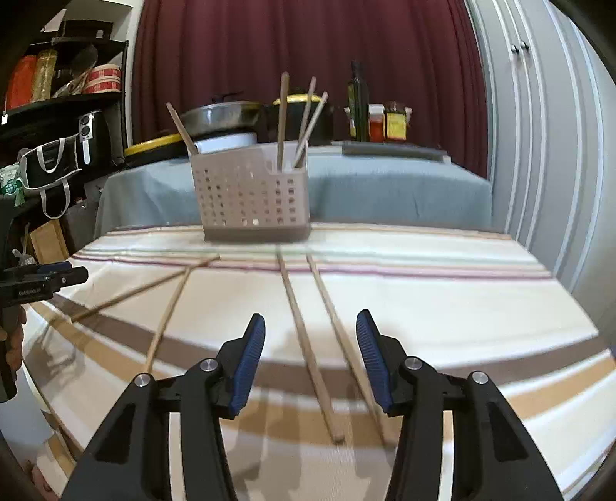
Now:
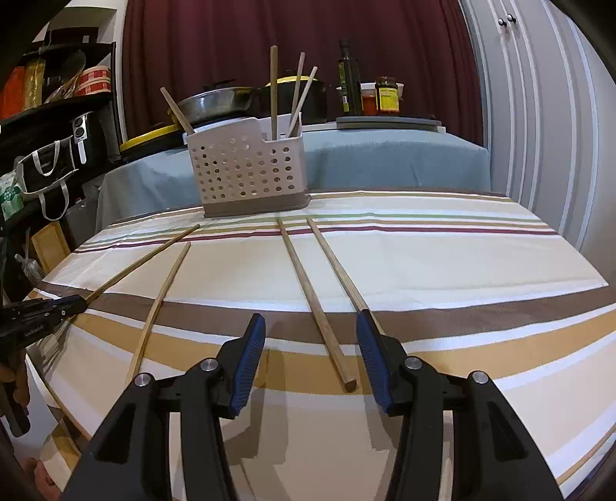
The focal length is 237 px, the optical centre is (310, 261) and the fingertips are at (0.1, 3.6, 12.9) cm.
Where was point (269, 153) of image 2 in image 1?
[273, 183]
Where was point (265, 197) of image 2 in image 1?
[266, 228]
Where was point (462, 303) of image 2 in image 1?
[451, 361]
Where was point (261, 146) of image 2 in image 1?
[266, 176]
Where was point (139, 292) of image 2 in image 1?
[139, 321]
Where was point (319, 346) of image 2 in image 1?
[311, 398]
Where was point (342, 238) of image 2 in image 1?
[341, 283]
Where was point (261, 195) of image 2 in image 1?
[263, 225]
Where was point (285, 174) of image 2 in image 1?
[288, 206]
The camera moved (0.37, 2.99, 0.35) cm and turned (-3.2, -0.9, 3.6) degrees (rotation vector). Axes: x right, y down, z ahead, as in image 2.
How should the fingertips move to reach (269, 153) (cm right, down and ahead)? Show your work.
In image 1: (273, 183)
Lens distortion: too large to triangulate
Estimated depth ≈ 30.3 cm
Right of the camera ≈ -5.6 cm
Down from the camera ≈ -15.1 cm
From the fingertips = (right, down, depth) − fingertips = (-5.6, -15.1, 30.3) − (0.1, 3.6, 12.9) = (-5.7, -18.7, 17.4) cm
Would closing now pinch that exact spot? no
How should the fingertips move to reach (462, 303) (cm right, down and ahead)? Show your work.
In image 1: (451, 361)
Lens distortion: too large to triangulate
Estimated depth ≈ 14.1 cm
Right of the camera ≈ 10.8 cm
Down from the camera ≈ 3.0 cm
From the fingertips = (right, down, depth) − fingertips = (10.8, 3.0, 14.1) − (0.1, 3.6, 12.9) = (10.7, -0.6, 1.2) cm
Would closing now pinch that exact spot? no
